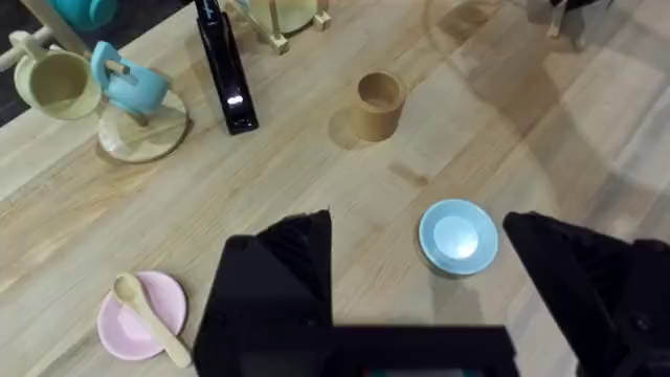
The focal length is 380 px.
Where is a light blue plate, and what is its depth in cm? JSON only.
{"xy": [459, 236], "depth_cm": 39.2}
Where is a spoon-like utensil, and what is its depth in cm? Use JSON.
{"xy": [147, 314], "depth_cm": 34.4}
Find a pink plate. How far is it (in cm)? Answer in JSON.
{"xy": [114, 328], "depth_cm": 34.9}
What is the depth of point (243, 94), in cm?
42.6
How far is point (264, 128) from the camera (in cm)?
44.6
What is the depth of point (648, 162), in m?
0.432
